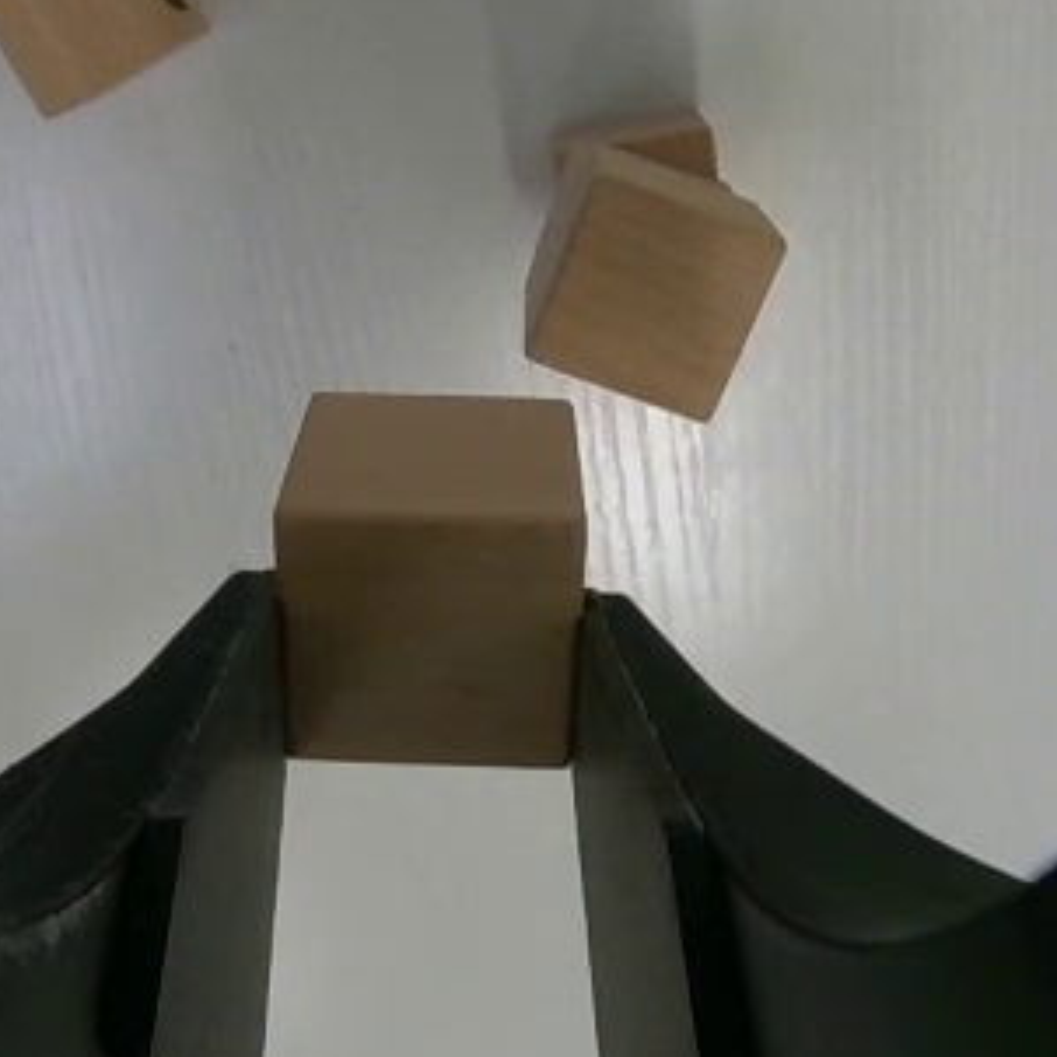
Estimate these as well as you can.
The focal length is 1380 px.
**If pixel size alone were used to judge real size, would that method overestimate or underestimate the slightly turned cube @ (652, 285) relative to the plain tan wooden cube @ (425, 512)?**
Underestimate.

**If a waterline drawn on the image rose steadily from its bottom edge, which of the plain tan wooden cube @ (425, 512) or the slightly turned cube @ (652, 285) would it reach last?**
The slightly turned cube.

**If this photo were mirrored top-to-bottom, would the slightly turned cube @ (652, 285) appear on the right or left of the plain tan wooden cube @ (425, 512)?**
Right.

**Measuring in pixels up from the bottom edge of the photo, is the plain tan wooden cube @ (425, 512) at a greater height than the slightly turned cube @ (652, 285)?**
No.

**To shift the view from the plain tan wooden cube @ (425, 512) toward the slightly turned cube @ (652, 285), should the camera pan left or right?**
Right.

